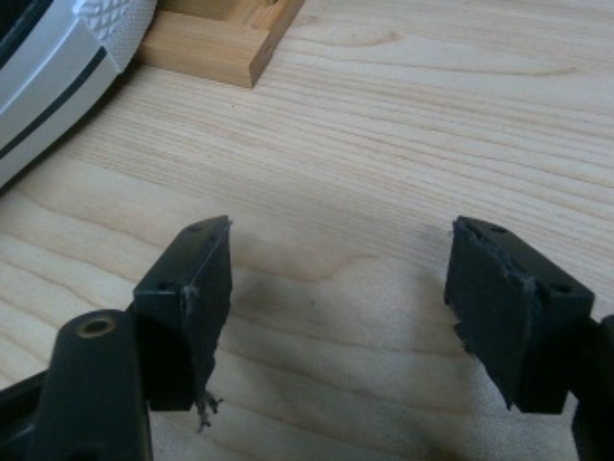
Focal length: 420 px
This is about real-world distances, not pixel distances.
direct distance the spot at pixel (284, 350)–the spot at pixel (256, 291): 0.018m
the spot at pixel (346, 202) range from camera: 0.124m
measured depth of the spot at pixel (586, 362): 0.064m
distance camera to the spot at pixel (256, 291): 0.111m
